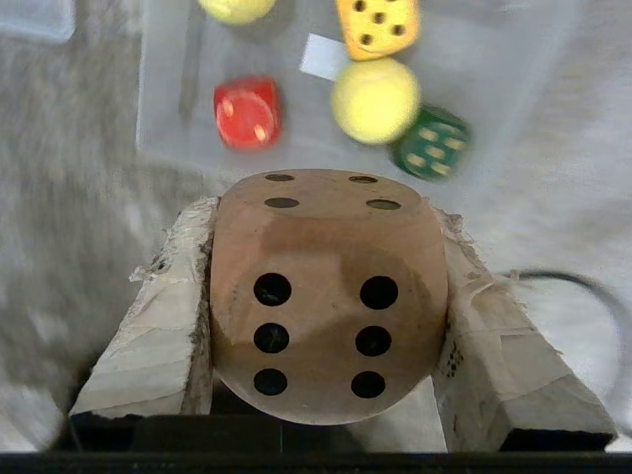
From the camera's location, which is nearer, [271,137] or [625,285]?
[271,137]

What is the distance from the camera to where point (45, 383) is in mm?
572

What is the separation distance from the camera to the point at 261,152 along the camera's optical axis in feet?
1.290

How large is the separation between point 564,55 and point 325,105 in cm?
19.2

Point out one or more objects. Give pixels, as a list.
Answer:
- beige die [327, 297]

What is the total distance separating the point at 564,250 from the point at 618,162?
9.5 cm

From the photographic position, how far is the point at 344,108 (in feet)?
1.064

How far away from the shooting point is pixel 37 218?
17.06 inches

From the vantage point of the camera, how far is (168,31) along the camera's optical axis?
0.342 metres

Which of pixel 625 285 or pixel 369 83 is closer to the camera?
pixel 369 83

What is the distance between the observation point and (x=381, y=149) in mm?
392

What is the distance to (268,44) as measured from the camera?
347mm

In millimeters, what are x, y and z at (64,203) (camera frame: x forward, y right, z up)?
(424, -265, 35)

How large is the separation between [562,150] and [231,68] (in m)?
0.300

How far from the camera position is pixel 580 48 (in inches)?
13.82

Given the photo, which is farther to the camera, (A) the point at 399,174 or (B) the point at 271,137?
(A) the point at 399,174

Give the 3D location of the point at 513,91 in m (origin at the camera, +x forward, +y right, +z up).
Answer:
(0.366, 0.162, 0.121)

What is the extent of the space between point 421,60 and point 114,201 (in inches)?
12.64
